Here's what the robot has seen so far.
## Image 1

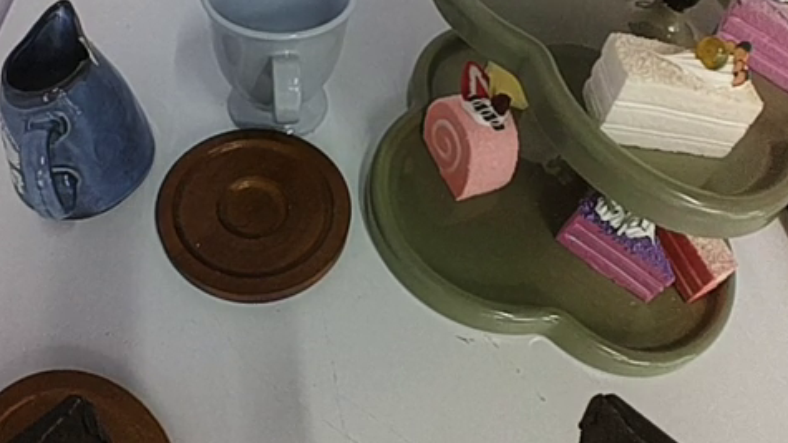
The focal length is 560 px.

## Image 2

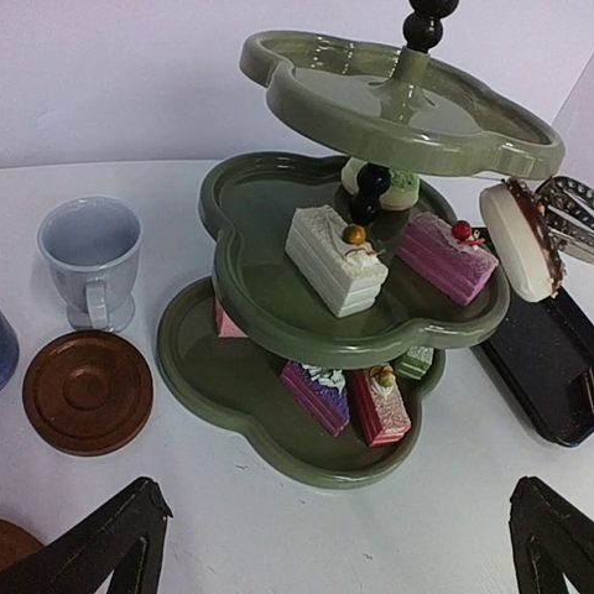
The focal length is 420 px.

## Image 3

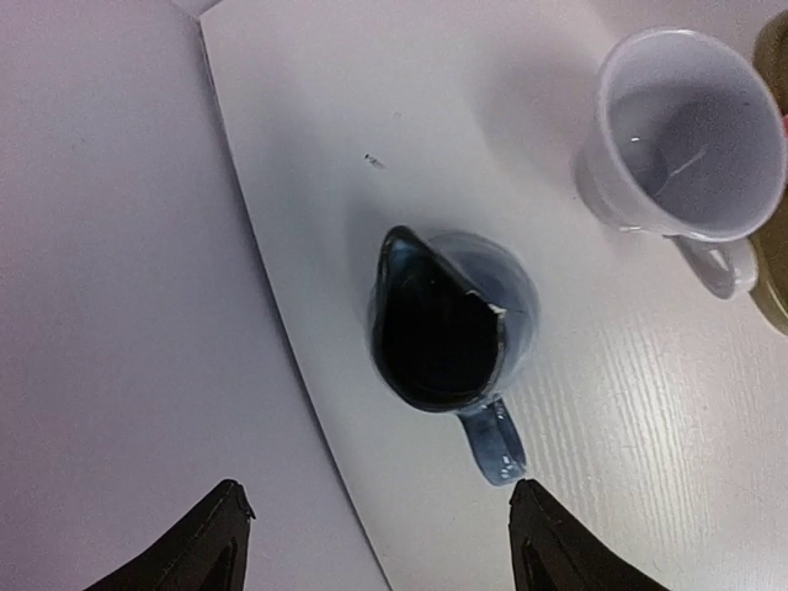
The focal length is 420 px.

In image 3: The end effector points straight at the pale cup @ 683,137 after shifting 15 centimeters to the right and 9 centimeters up.
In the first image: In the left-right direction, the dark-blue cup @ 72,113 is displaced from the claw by 14 centimeters to the left.
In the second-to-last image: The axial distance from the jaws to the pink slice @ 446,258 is 21 centimeters.
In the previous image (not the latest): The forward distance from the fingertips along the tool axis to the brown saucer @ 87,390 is 16 centimeters.
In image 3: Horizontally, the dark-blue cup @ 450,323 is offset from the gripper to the right.
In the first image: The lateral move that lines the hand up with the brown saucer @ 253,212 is 5 centimeters to the left.
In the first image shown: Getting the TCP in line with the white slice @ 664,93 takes 11 centimeters to the right and 3 centimeters up.
